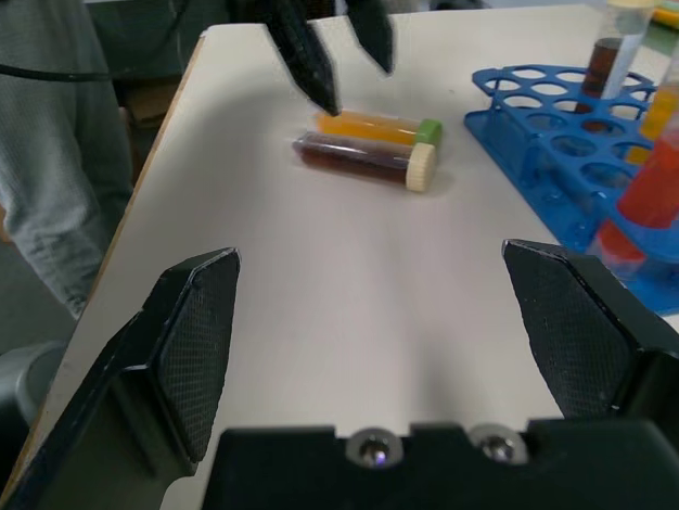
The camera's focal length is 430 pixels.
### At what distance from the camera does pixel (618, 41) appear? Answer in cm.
It's 29.7 centimetres away.

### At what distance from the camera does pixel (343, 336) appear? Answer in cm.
It's 22.2 centimetres away.

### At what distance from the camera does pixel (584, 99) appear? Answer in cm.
It's 32.4 centimetres away.

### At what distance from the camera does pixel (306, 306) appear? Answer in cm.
It's 23.9 centimetres away.

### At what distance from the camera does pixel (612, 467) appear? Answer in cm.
It's 4.7 centimetres away.

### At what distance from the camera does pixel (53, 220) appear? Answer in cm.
It's 70.4 centimetres away.

